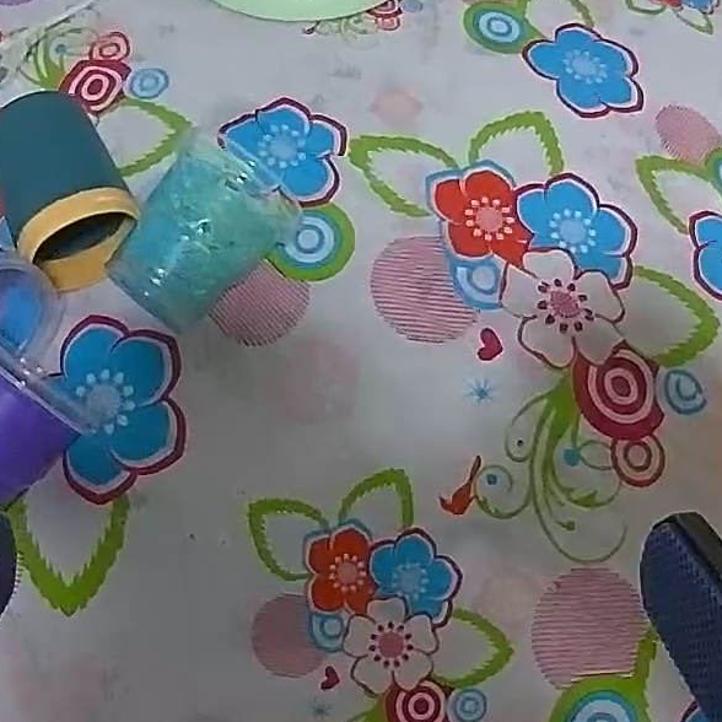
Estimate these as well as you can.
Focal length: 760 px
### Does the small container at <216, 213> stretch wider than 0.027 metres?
yes

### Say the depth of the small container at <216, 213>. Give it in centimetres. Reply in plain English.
From the lens, the small container at <216, 213> is about 34.7 centimetres away.

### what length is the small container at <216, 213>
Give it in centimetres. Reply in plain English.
The estimate for the length of the small container at <216, 213> is 8.6 centimetres.

